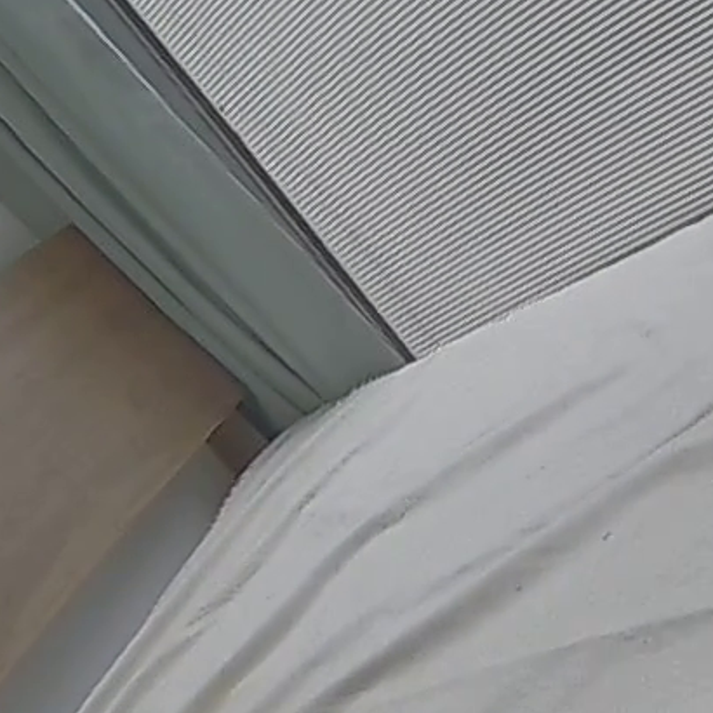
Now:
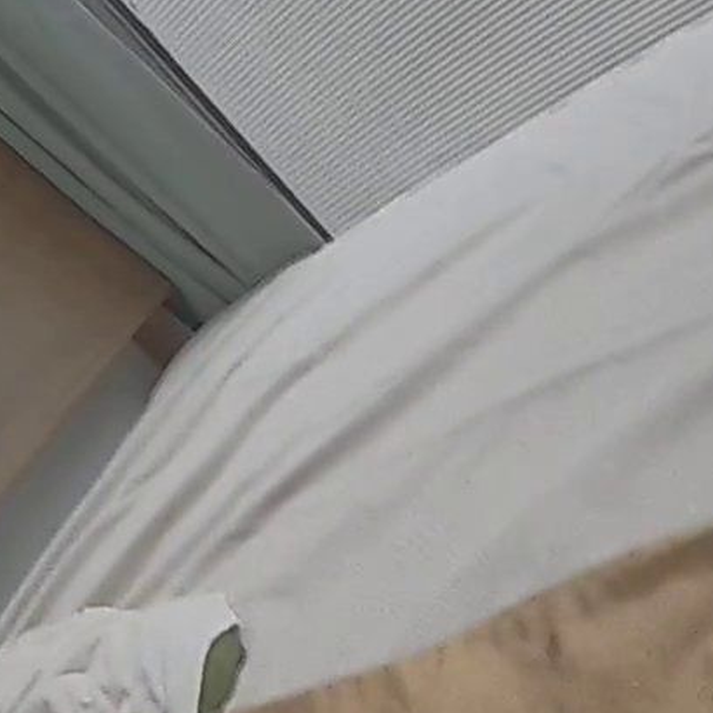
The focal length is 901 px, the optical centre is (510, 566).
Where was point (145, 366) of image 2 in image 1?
[218, 472]
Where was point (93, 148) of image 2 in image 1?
[175, 253]
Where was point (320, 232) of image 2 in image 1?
[398, 349]
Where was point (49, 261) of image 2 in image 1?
[126, 363]
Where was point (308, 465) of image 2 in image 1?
[384, 651]
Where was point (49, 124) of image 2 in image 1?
[132, 225]
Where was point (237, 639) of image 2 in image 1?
out of view
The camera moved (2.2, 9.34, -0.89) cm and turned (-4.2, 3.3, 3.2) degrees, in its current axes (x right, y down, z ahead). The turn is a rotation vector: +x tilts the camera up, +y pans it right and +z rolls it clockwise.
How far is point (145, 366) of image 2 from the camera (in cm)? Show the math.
Match in image 1: (218, 472)
Lens distortion: too large to triangulate
Depth ~ 136.7 cm
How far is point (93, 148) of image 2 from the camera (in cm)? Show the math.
Match in image 1: (175, 253)
Lens distortion: too large to triangulate
Depth ~ 116.8 cm
